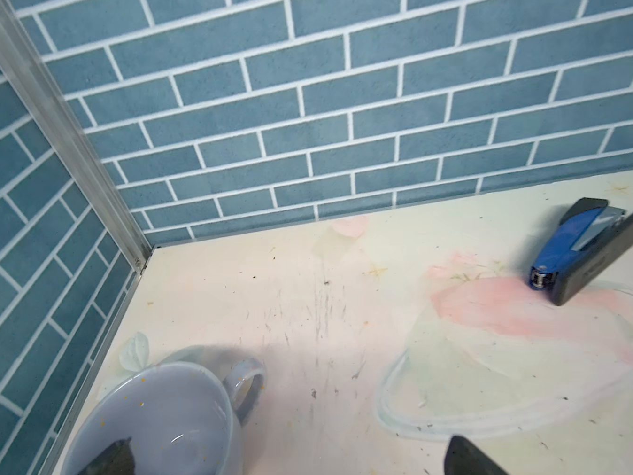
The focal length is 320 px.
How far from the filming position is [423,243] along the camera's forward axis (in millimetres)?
407

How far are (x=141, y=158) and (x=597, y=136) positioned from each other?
62.1cm

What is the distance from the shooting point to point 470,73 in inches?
16.03

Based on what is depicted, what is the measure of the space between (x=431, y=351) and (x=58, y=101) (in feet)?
1.609

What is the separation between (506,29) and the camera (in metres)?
0.385

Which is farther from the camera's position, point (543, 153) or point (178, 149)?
point (543, 153)

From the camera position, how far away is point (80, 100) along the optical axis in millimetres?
368

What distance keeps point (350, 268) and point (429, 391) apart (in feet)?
0.523

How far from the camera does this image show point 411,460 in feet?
0.762

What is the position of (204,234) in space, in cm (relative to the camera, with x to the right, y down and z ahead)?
(-18.4, -0.3, 50.1)

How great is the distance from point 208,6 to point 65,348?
1.321ft

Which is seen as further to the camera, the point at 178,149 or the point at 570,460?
the point at 178,149

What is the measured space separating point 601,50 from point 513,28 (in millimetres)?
115

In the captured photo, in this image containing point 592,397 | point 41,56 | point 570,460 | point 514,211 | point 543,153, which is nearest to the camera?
point 570,460

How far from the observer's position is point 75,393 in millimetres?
350

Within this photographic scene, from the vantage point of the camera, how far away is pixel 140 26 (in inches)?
13.19

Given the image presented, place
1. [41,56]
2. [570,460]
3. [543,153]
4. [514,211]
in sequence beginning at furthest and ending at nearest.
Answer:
[543,153], [514,211], [41,56], [570,460]

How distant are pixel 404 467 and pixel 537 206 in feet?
1.172

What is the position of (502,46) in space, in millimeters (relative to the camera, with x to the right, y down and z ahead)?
(209, -201, 395)

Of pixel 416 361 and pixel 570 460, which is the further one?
pixel 416 361

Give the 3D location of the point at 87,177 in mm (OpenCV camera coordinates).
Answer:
(-316, -77, 412)

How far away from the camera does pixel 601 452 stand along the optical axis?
0.227m

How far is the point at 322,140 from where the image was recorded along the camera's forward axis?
17.00 inches
